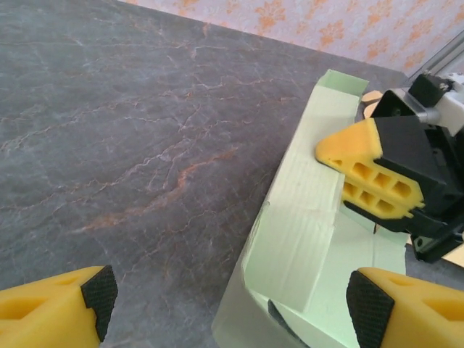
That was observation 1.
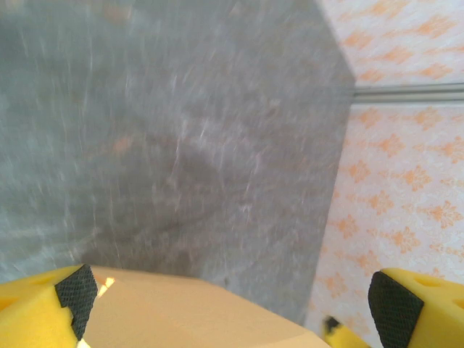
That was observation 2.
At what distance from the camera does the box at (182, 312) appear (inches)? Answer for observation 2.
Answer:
7.3 inches
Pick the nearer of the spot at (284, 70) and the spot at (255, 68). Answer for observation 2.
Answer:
the spot at (255, 68)
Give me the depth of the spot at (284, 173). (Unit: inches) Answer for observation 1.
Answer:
6.7 inches
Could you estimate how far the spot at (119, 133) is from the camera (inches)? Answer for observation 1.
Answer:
10.3 inches
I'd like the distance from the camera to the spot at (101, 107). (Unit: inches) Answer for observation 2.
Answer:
8.6 inches
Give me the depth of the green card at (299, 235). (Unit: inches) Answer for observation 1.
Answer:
5.7 inches
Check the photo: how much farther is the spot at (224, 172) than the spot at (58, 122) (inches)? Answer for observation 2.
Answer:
5.9 inches
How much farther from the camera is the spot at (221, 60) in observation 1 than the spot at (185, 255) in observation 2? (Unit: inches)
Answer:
3.3 inches
